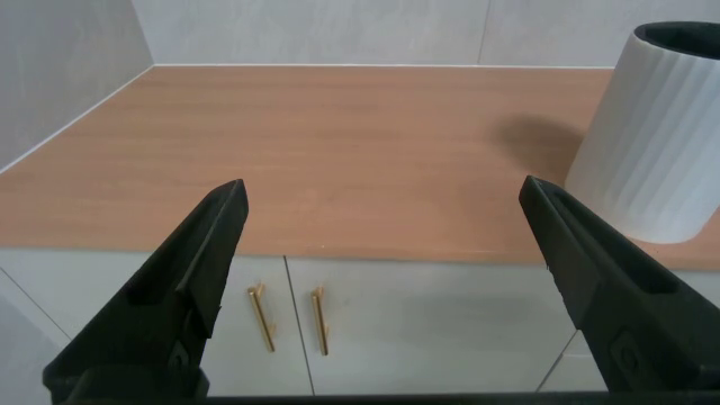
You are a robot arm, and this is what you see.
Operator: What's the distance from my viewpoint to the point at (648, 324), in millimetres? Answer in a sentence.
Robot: It's about 71 mm away.
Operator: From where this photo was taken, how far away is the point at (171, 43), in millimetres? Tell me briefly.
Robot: Maybe 885 mm.
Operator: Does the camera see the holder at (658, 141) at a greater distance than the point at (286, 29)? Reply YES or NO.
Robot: NO
